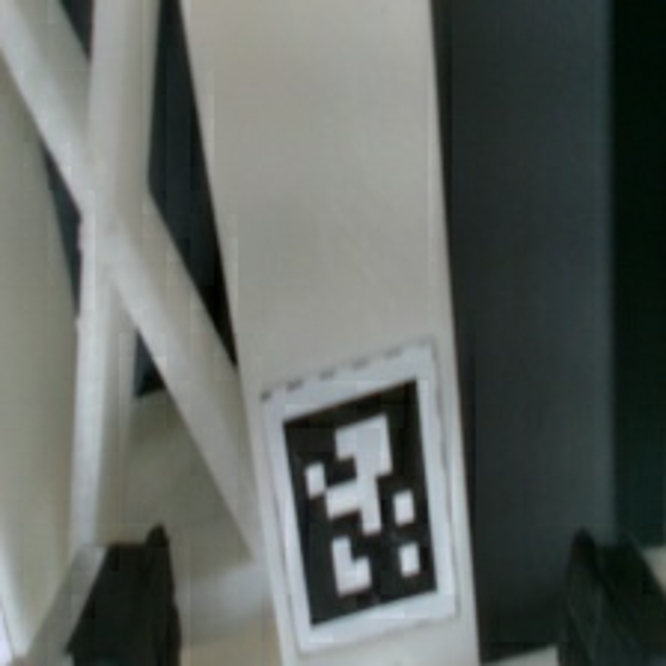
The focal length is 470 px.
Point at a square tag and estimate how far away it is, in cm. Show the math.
Pixel: (358, 453)
Endpoints: (278, 508), (443, 488)
Apparent span = sqrt((443 - 278)^2 + (508 - 488)^2) = 166 px
Physical span: about 2.5 cm
Distance from the camera = focal length * physical span / apparent span = 470 * 2.5 / 166 = 7.1 cm
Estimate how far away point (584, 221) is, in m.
0.162
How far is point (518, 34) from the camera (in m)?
0.152
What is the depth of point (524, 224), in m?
0.162
